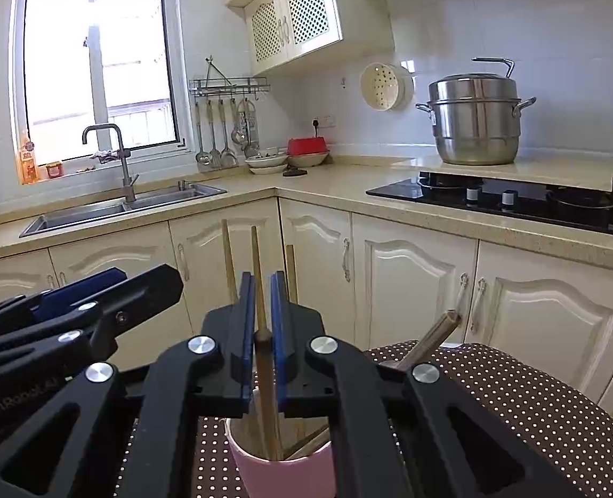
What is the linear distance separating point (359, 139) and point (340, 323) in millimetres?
922

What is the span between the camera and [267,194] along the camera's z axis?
3.994ft

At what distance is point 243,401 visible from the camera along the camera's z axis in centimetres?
6.9

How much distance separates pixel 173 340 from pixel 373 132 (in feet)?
4.156

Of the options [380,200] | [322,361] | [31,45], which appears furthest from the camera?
[31,45]

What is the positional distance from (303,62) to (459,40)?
2.440 feet

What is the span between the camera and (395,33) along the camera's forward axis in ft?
3.825

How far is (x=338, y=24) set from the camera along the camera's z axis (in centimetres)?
102.3

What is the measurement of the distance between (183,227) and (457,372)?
0.946m

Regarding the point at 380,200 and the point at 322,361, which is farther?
the point at 380,200

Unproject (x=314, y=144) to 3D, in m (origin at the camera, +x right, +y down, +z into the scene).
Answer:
(0.047, -0.541, 1.664)

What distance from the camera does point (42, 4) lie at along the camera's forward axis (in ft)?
3.007

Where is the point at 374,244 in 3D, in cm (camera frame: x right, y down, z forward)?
(18.6, -1.0, 89.4)

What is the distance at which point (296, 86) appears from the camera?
1763 millimetres

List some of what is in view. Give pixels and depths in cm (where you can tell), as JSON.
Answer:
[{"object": "sink", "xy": [121, 206]}, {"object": "pink cup", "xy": [288, 483]}, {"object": "wooden handle", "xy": [434, 336], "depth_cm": 11.7}]

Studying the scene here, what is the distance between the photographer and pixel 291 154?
66.43 inches

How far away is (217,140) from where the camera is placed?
5.249ft

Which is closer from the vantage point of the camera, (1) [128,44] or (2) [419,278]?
(2) [419,278]
